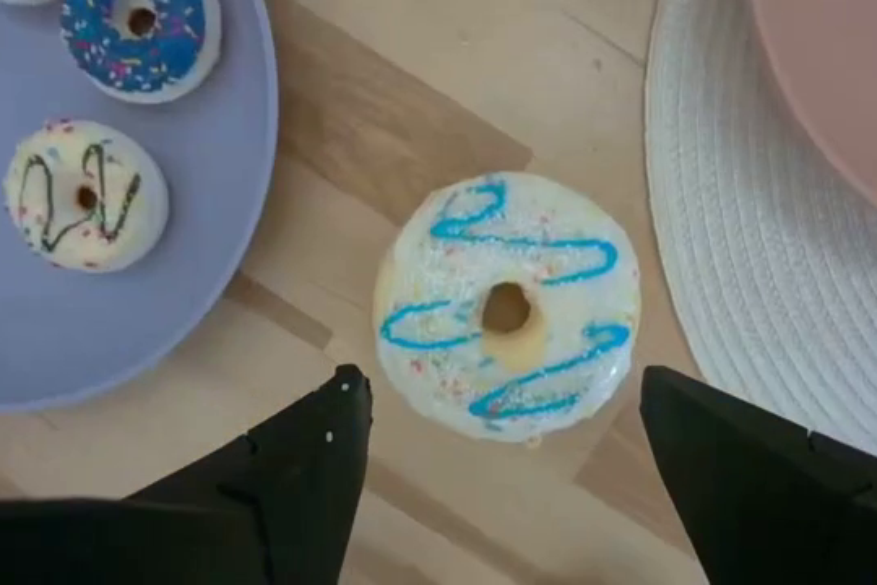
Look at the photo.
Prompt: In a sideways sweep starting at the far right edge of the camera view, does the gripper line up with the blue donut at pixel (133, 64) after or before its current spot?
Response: after

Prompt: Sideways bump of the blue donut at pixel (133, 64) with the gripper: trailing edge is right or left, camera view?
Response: right

